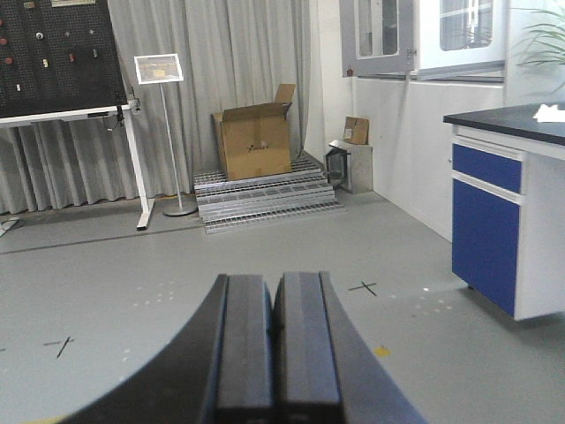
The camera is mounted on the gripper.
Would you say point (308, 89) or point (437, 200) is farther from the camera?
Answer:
point (308, 89)
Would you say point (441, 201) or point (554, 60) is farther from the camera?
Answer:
point (441, 201)
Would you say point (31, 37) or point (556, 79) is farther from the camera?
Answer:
point (31, 37)
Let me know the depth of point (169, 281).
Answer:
2.2 meters
